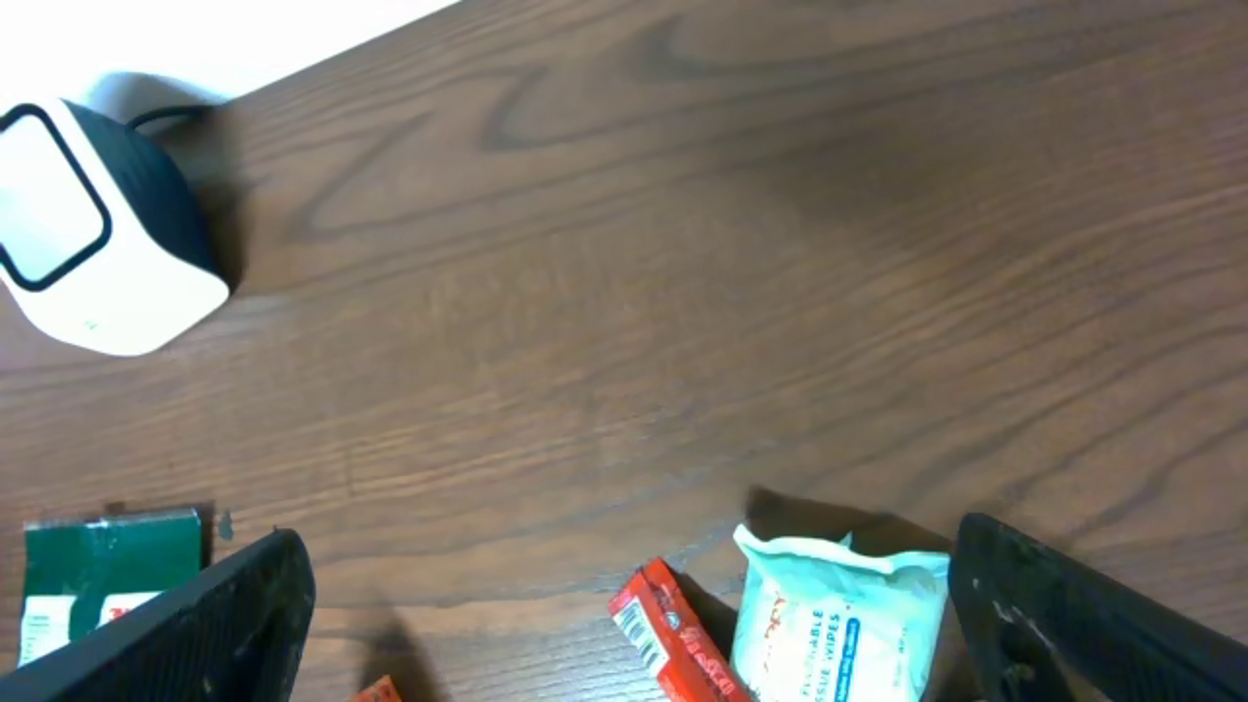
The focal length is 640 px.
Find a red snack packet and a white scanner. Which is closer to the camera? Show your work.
Red snack packet: pixel (648, 607), depth: about 27.5 cm
White scanner: pixel (110, 273), depth: about 32.8 cm
Compare the depths: 27.5 < 32.8
Closer to the camera: red snack packet
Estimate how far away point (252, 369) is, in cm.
36.7
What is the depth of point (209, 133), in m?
0.406
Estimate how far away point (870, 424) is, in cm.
27.1
